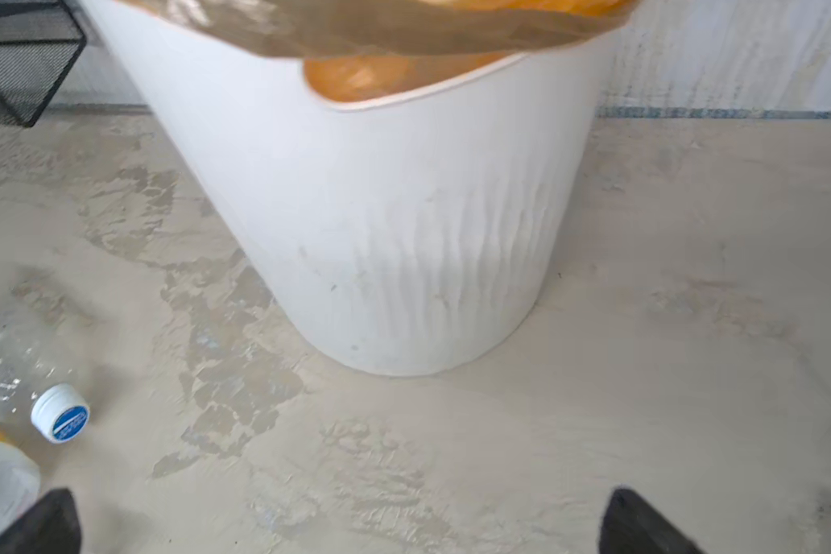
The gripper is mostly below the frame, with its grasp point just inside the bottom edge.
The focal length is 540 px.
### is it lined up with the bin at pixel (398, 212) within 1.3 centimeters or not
No

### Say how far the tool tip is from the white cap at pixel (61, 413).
34.0 centimeters

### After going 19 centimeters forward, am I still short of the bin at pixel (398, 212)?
No

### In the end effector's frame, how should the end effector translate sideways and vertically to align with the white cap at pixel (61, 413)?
Left by 19.2 centimeters, down by 18.3 centimeters

